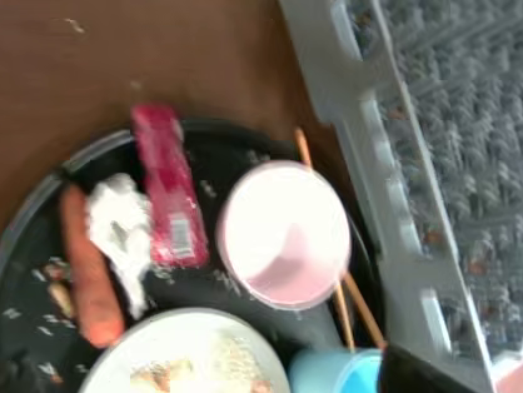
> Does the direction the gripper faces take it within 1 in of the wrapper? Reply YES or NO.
NO
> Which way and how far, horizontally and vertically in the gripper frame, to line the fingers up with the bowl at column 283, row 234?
The sideways and vertical offset from the gripper's axis to the bowl at column 283, row 234 is 2.7 in right and 4.2 in down.
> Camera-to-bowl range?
Along the camera's viewing axis, the bowl is 15.4 in out.
